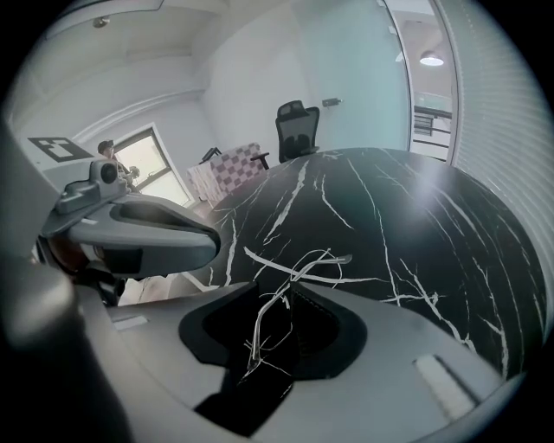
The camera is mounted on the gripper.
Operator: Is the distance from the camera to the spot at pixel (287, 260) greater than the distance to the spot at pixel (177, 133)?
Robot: no
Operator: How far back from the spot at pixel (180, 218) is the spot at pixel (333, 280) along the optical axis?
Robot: roughly 3.4 centimeters
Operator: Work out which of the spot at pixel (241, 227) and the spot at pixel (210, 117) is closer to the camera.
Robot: the spot at pixel (241, 227)
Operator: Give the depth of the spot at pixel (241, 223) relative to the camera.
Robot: roughly 25.0 centimeters
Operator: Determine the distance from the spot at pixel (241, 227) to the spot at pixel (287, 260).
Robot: roughly 12.3 centimeters
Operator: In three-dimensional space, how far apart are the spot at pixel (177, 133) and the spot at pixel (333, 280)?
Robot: roughly 312.8 centimeters
